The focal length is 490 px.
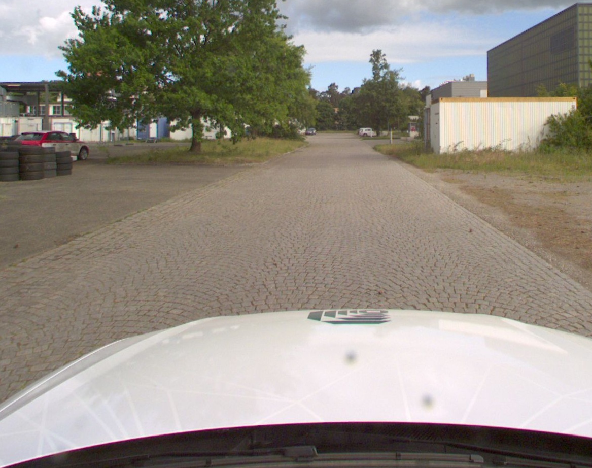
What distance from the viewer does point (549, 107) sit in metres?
20.1

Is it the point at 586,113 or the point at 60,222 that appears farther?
the point at 586,113

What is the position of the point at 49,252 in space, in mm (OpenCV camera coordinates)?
(-3135, 167, 6854)

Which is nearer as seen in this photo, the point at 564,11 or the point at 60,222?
the point at 60,222

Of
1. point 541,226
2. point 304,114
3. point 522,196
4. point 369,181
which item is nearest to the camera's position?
point 541,226

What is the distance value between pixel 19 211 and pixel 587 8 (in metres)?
37.2

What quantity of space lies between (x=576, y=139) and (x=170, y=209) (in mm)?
17986

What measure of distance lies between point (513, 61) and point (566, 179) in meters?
39.0

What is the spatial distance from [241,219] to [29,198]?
555 centimetres

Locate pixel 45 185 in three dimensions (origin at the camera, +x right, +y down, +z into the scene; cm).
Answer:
(-707, -147, 1475)

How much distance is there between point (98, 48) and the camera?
60.5ft

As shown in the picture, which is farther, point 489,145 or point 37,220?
point 489,145

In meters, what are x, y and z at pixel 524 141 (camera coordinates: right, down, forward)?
(10.11, -3.91, 20.56)

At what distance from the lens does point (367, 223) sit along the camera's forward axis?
7.88 metres

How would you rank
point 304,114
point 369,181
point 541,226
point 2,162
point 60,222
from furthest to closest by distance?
point 304,114 → point 2,162 → point 369,181 → point 60,222 → point 541,226

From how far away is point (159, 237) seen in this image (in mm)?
7763

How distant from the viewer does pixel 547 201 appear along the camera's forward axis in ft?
32.0

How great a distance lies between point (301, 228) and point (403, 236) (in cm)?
165

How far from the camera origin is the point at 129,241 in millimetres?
7385

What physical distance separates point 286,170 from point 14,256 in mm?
13365

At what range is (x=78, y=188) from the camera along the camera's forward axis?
1357 cm

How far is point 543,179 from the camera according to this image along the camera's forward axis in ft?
44.2

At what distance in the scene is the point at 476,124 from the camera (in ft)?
67.7
